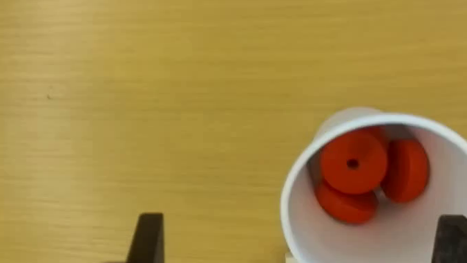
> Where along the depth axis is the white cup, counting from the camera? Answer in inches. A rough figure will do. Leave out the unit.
10
